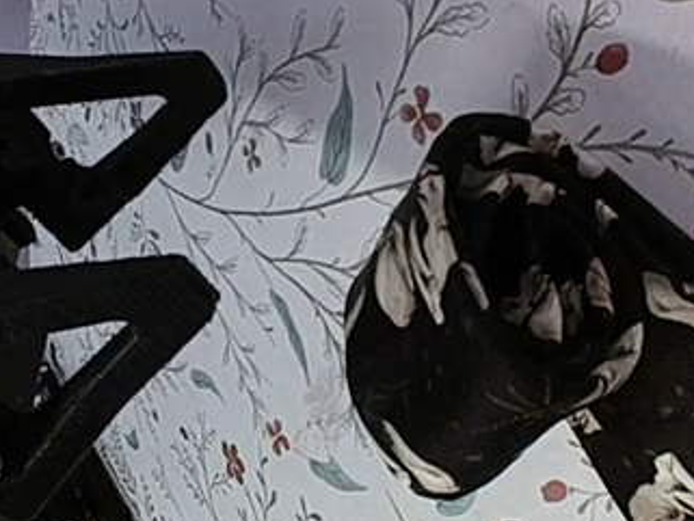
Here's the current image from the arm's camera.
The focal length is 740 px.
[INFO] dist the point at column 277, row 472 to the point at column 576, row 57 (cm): 19.3
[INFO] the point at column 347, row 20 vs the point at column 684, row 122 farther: point at column 347, row 20
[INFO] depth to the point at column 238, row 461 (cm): 30.0
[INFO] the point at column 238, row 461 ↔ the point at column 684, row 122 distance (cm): 23.2
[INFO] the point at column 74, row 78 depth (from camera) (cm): 16.4
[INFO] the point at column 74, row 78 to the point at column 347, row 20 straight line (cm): 7.8
